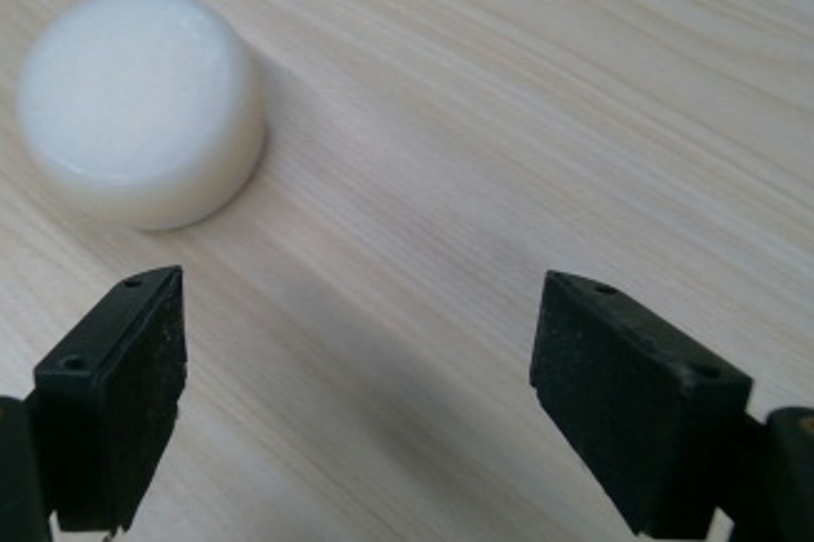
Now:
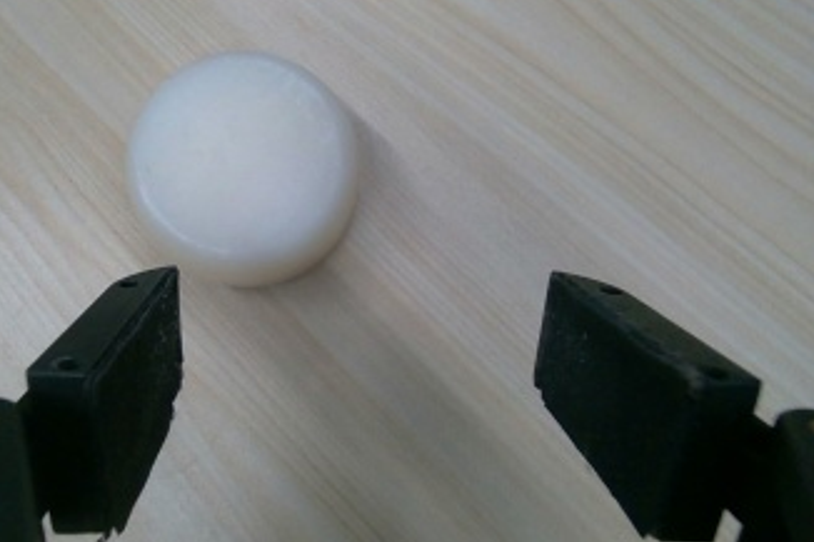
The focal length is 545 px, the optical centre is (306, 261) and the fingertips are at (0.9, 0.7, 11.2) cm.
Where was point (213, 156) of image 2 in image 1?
[100, 86]
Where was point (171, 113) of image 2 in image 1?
[55, 51]
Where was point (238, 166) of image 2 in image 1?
[125, 92]
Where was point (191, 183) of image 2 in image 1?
[80, 115]
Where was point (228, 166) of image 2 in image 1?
[115, 93]
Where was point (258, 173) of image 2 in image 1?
[146, 97]
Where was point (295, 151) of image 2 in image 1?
[182, 71]
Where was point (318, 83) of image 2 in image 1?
[204, 7]
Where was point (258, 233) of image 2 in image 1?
[150, 155]
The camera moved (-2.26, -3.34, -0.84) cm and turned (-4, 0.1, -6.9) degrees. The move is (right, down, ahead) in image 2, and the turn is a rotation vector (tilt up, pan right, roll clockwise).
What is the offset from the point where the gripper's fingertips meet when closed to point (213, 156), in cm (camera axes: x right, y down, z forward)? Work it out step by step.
Same point in image 1: (100, 86)
Lens distortion: small
Without the rotation = (100, 86) rotated by (4, -0.1, 6.9) degrees = (119, 18)
Parallax in y = 18 - 156 = -138 px
Pixels from centre = 18 - 261 = -243 px
Depth = (focal length * move down - pixels from centre * move ahead) / parallax = (545 * (-3.34) - (-243) * (-0.84)) / (-138) = (-1820.3 - 204.12) / (-138) = -2024.42 / (-138) = 14.7 cm
Right of the camera = (x - centre x) * depth / focal length = (213 - 306) * 14.7 / 545 = -2.5 cm
Down from the camera = (y - centre y) * depth / focal length = (156 - 261) * 14.7 / 545 = -2.8 cm
From the fingertips = (right, down, depth) - fingertips = (-2.5, -2.8, 14.7) - (0.9, 0.7, 11.2) = (-3.4, -3.5, 3.5) cm
Between the fingers? no
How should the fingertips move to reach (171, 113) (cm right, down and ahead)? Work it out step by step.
Same point in image 1: (55, 51)
Lens distortion: small
Without the rotation = (55, 51) rotated by (4, -0.1, 6.9) degrees = (76, -24)
Parallax in y = -24 - 113 = -137 px
Pixels from centre = -24 - 261 = -285 px
Depth = (focal length * move down - pixels from centre * move ahead) / parallax = (545 * (-3.34) - (-285) * (-0.84)) / (-137) = (-1820.3 - 239.4) / (-137) = -2059.7 / (-137) = 15.0 cm
Right of the camera = (x - centre x) * depth / focal length = (171 - 306) * 15.0 / 545 = -3.7 cm
Down from the camera = (y - centre y) * depth / focal length = (113 - 261) * 15.0 / 545 = -4.1 cm
From the fingertips = (right, down, depth) - fingertips = (-3.7, -4.1, 15.0) - (0.9, 0.7, 11.2) = (-4.6, -4.8, 3.8) cm
Between the fingers? no
